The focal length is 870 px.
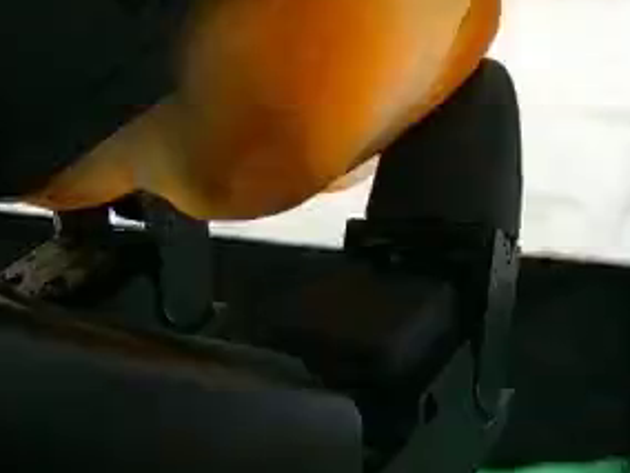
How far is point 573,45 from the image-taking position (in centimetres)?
22.5

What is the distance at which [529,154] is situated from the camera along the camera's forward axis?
1.003ft

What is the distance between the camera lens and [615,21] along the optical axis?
211 millimetres

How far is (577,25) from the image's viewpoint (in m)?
0.215
